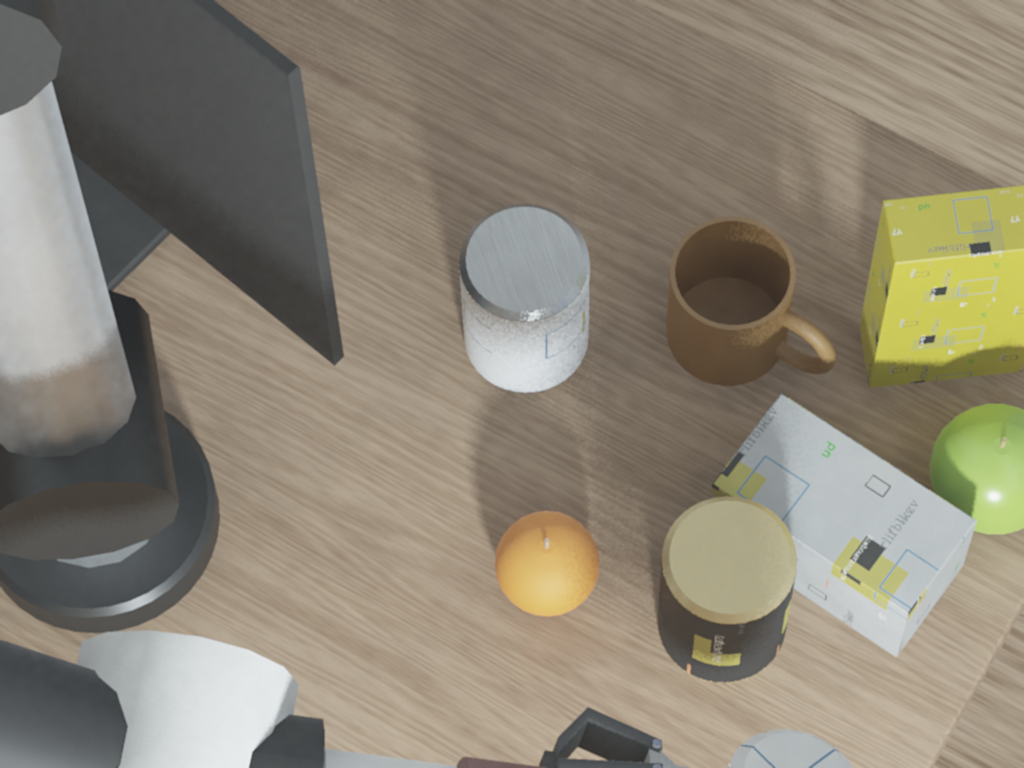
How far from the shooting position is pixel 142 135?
6.021 ft

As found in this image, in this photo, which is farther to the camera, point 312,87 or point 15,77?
point 312,87

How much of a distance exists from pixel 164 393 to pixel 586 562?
0.283m

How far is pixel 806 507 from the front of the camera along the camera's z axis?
6.174 ft

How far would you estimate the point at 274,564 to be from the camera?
1.952 metres

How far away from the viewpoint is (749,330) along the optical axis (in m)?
1.922

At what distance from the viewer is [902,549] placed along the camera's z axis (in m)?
1.871

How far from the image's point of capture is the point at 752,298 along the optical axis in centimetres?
201.1

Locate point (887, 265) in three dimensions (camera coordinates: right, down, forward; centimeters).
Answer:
(20.8, -6.6, 186.1)

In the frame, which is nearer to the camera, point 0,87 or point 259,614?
point 0,87

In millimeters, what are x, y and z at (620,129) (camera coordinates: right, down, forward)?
(67, -156, 2062)

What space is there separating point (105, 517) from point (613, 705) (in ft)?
1.039

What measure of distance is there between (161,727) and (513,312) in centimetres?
41.5

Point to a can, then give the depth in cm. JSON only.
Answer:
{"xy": [525, 297], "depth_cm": 189.6}

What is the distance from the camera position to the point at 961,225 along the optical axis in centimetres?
184.2

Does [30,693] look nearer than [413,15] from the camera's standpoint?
Yes

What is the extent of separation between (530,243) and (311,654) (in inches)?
10.53

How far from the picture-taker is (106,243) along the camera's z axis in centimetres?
202.5
